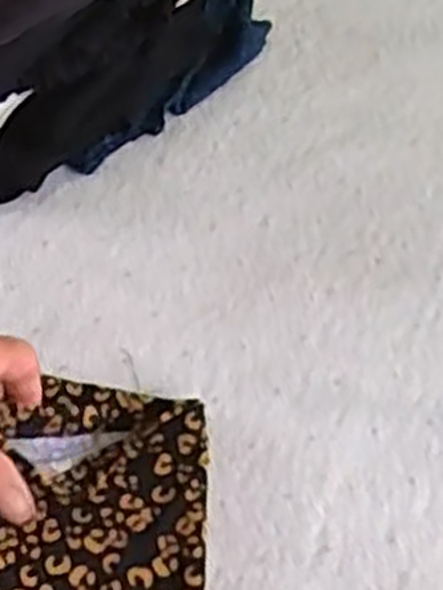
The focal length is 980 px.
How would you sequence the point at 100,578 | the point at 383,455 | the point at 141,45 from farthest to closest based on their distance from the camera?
the point at 141,45 > the point at 383,455 > the point at 100,578

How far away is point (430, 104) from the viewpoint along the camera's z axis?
711mm

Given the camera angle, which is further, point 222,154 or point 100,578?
point 222,154

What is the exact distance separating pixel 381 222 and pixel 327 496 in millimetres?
194

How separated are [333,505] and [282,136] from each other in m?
0.26

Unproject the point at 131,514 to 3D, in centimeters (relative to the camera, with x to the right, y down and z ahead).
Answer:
(-4.7, 11.0, 51.2)

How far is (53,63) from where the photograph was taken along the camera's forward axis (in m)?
0.57

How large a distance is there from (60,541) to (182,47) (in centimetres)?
35.1

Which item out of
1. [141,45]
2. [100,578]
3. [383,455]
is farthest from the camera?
[141,45]

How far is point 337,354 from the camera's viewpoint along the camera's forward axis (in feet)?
1.93

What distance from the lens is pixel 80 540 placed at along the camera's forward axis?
0.50 metres

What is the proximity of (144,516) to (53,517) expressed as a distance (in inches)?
1.79

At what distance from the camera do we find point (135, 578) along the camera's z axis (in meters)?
0.49

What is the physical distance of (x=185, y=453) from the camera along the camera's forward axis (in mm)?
530

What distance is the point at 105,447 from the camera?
1.728 ft

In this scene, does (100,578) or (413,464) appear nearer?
(100,578)

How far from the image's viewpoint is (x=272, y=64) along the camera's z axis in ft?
2.33

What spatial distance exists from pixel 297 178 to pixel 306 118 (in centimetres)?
5.4

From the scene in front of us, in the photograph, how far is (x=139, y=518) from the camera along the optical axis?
0.51 meters

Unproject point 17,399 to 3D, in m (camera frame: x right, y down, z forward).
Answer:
(-0.102, 0.052, 0.496)

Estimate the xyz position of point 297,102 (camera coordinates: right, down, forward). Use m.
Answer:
(0.054, -0.137, 0.696)

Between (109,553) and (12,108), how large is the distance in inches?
10.39

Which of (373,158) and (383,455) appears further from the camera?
(373,158)
